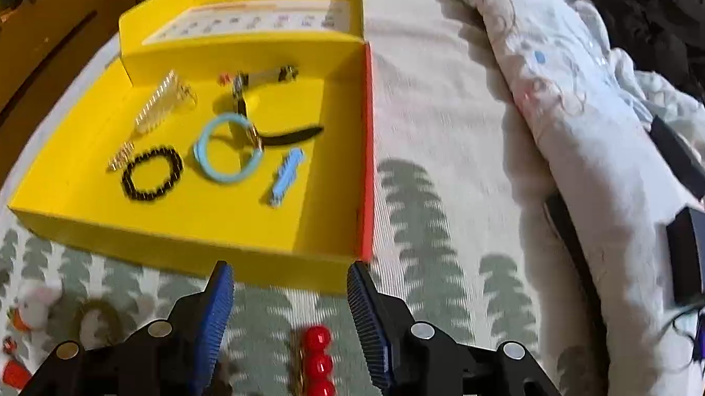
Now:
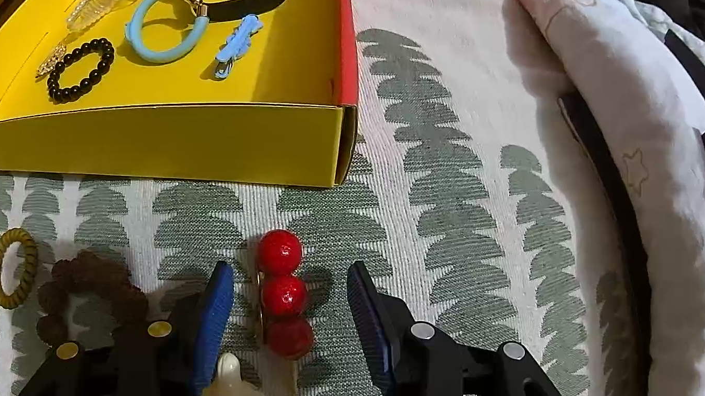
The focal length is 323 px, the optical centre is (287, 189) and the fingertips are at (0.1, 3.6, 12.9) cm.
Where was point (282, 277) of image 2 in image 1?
[318, 354]
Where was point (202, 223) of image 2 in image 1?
[262, 315]
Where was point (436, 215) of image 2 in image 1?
[424, 312]
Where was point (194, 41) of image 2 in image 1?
[252, 169]
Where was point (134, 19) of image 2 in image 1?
[200, 142]
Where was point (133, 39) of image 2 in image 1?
[201, 159]
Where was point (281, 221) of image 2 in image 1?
[317, 316]
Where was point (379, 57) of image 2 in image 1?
[394, 188]
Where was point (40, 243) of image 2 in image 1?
[122, 314]
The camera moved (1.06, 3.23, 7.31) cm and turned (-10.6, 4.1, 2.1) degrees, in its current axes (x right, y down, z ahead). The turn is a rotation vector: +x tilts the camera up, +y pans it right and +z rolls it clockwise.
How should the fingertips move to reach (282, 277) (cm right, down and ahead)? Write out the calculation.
Same point in image 1: (318, 354)
Lens distortion: too large to triangulate
Depth by eye ≈ 12.8 cm
Right of the camera = (x − centre x) × depth / focal length = (282 − 287) × 12.8 / 323 = -0.2 cm
Down from the camera = (y − centre y) × depth / focal length = (277 − 189) × 12.8 / 323 = 3.5 cm
Offset = (right, down, depth) − fingertips = (-0.2, 3.5, 12.8) − (0.1, 3.6, 12.9) = (-0.3, -0.1, -0.1) cm
Would the fingertips close on that exact spot? yes
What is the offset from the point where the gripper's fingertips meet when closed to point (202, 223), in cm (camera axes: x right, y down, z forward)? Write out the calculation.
Same point in image 1: (262, 315)
Lens distortion: small
Without the rotation = (262, 315) rotated by (10.6, -4.1, -2.1) degrees = (244, 252)
Disparity in x = 244 − 202 = 42 px
Pixels from centre = 244 − 287 = -43 px
Depth = (focal length × move right − pixels from centre × move ahead) / disparity = (323 × 1.06 − (-43) × 7.31) / 42 = (342.38 − (-314.33)) / 42 = 656.71 / 42 = 15.6 cm
Right of the camera ≈ -4.3 cm
Down from the camera ≈ 1.7 cm
Offset = (right, down, depth) − fingertips = (-4.3, 1.7, 15.6) − (0.1, 3.6, 12.9) = (-4.4, -1.9, 2.7) cm
Would the fingertips close on that exact spot? no
